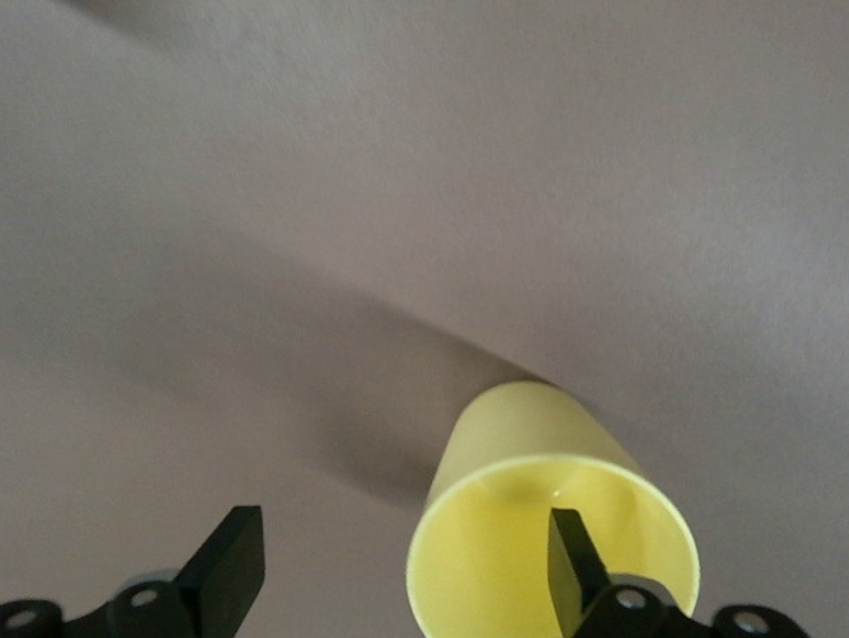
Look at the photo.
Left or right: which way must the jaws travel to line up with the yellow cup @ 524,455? right
